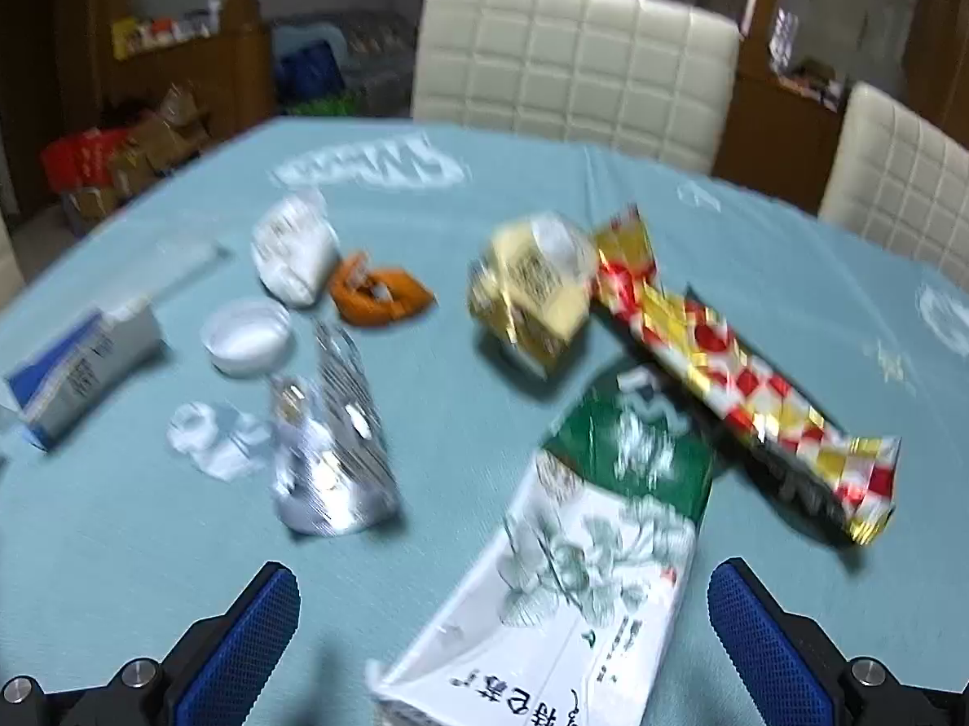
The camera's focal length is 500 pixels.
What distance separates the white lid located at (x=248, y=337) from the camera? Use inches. Close to 8.0 inches.
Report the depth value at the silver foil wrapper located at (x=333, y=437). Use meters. Around 0.161 meters.
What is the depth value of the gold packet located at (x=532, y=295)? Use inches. I'd say 7.9 inches.
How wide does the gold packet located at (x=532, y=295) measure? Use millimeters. 53 millimeters wide.
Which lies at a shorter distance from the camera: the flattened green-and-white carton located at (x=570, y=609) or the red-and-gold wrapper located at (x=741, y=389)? The flattened green-and-white carton is closer to the camera.
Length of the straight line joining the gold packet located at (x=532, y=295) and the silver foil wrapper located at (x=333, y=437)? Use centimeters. About 9.8 centimeters, straight-line.
